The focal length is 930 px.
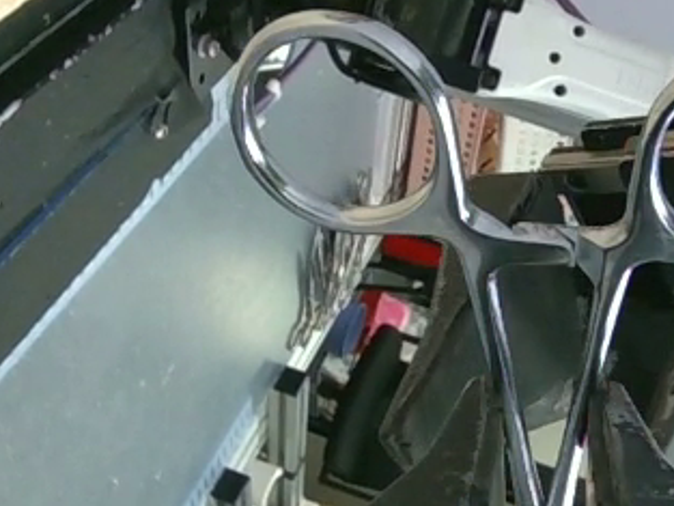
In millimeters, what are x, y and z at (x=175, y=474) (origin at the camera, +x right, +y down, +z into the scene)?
(-118, 170, 758)

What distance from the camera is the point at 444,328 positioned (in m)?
0.196

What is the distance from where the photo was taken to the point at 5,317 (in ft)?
1.514

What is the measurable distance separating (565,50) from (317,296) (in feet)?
1.560

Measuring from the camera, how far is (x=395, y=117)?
3.425 feet

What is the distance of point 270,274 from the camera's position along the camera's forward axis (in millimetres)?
807

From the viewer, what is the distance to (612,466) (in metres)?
0.099

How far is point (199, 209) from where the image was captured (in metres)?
0.628

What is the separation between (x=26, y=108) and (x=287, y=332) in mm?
521

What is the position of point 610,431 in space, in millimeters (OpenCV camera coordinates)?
(33, 21, 107)

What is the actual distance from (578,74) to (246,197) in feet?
0.894

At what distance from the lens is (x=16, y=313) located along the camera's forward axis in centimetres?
46.8

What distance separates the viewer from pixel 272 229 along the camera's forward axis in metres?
0.777

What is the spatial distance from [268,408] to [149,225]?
398mm

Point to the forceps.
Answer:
[567,283]
